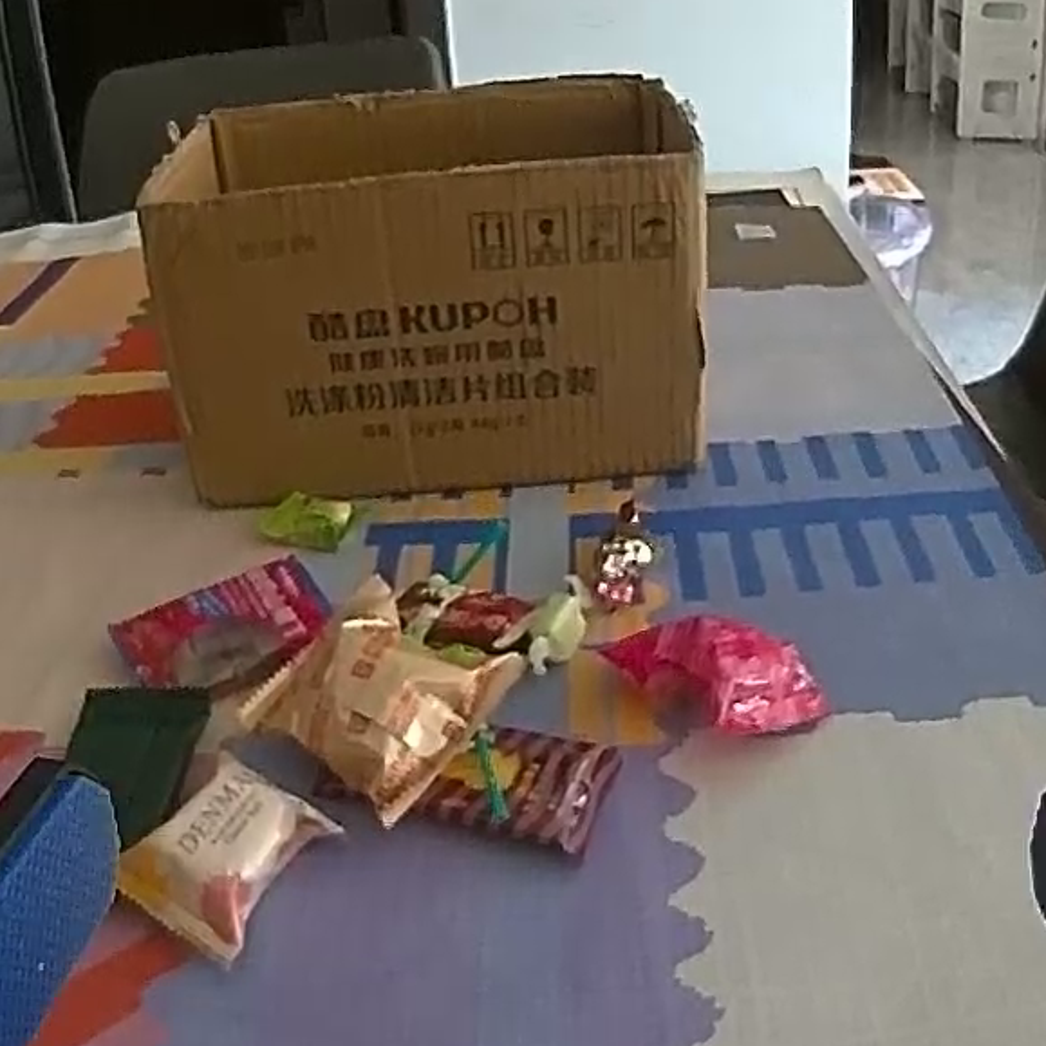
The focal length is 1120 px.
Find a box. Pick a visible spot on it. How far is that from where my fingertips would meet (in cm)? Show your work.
Where the fingertips would meet: pixel (586, 741), depth: about 12.9 cm
Box: pixel (432, 293), depth: about 44.4 cm
Forward = object depth - fingertip depth = 44.4 - 12.9 = 31.5 cm
Right of the fingertips: about -5.9 cm
Down from the fingertips: about -9.3 cm
Total distance = sqrt(forward^2 + right^2 + down^2) = sqrt(31.5^2 + (-5.9)^2 + (-9.3)^2) = 33.4 cm
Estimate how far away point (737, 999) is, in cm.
26.9
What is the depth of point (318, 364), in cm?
45.7
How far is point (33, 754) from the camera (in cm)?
36.0
